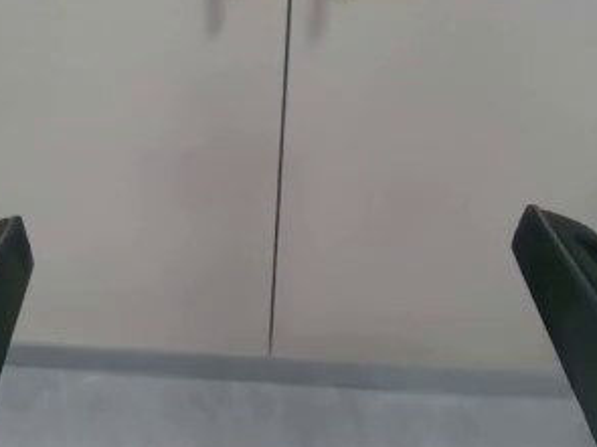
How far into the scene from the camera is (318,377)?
0.906 metres

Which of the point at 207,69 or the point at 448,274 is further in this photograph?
the point at 448,274

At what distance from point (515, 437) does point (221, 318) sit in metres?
0.426

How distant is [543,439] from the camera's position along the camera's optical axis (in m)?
0.874

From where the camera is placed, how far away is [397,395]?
36.00 inches

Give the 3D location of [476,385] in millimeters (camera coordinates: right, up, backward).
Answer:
(240, -223, -916)

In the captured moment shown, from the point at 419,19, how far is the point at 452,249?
9.88 inches

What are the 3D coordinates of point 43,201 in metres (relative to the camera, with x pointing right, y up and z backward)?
(-0.256, 0.023, -0.633)

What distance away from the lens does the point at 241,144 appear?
1.965ft

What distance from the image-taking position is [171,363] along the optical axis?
88.1 cm

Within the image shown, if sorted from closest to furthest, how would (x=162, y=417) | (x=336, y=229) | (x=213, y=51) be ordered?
(x=213, y=51), (x=336, y=229), (x=162, y=417)

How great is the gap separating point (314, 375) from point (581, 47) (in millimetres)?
534

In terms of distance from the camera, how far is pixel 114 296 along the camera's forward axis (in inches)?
28.50

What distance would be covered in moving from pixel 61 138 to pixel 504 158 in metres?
0.402

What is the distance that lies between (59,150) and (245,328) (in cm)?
30.2

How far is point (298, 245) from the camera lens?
682mm

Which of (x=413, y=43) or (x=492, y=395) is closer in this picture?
(x=413, y=43)

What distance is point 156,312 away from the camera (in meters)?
0.744

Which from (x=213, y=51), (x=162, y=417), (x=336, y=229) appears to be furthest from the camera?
(x=162, y=417)

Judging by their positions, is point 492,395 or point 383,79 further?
point 492,395

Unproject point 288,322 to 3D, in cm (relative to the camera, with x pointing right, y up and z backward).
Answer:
(-1.5, -11.5, -76.0)

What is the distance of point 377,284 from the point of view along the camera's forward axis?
718 millimetres

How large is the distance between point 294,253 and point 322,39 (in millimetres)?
234
